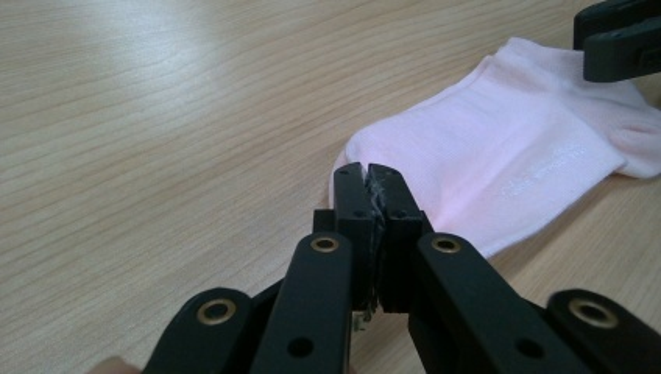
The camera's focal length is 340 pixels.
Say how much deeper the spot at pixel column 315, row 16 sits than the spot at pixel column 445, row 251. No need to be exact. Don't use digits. Thirteen centimetres.
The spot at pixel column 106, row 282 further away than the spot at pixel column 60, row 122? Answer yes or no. No.
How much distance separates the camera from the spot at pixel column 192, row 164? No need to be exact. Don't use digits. Thirteen centimetres.
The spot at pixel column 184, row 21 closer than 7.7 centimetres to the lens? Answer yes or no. No.
